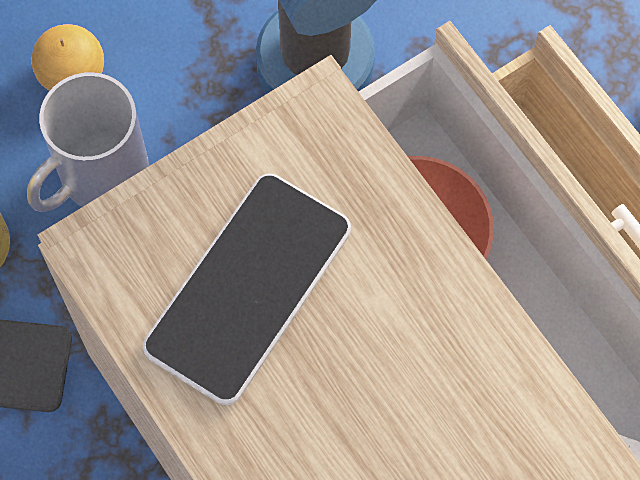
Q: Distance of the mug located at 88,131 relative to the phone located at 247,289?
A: 0.4 m
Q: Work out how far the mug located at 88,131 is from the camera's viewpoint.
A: 1.4 m
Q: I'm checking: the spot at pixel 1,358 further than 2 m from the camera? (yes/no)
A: no
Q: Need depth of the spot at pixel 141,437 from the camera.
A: 1.3 m
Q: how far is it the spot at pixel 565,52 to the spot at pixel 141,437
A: 0.5 m
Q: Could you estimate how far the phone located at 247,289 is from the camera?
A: 1.1 m
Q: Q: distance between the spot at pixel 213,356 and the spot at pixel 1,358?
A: 0.3 m
